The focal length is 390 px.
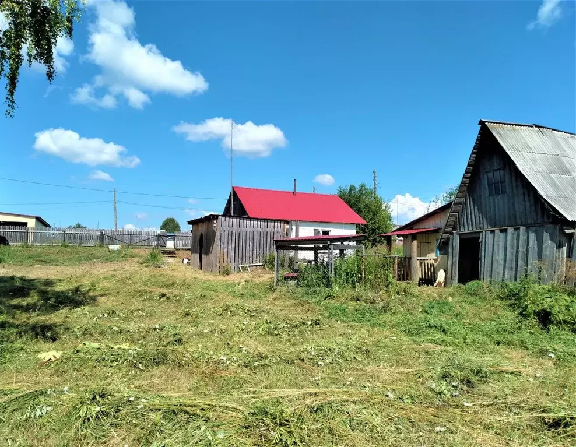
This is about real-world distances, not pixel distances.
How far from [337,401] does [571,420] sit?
7.19 feet

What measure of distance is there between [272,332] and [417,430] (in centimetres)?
389

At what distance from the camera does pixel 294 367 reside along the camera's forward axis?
5.32m

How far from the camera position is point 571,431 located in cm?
351

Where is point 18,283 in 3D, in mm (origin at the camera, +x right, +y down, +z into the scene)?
(-8841, 1973, 12695)

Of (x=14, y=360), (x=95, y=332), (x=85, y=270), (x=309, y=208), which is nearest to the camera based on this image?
(x=14, y=360)

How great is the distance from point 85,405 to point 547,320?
8150mm

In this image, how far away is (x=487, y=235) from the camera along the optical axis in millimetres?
12672

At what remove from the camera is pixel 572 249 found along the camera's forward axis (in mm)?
10086

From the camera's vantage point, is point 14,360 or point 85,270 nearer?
point 14,360

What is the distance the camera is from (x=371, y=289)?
1097cm

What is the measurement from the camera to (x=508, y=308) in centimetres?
915

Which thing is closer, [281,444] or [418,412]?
[281,444]

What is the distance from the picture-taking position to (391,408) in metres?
3.91

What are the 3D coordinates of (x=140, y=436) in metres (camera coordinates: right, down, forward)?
(-1.30, 1.88, 3.41)

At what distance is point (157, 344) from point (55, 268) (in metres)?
16.0

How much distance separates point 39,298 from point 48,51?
6.32m

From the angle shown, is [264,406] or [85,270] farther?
[85,270]

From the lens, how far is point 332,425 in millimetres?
3590

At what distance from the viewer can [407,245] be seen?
18.3 metres

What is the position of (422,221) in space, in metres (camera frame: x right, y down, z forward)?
(6.95, -0.12, 19.89)

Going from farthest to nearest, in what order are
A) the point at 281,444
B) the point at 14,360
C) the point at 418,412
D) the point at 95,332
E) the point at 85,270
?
the point at 85,270
the point at 95,332
the point at 14,360
the point at 418,412
the point at 281,444

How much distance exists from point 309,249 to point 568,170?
8.87 meters
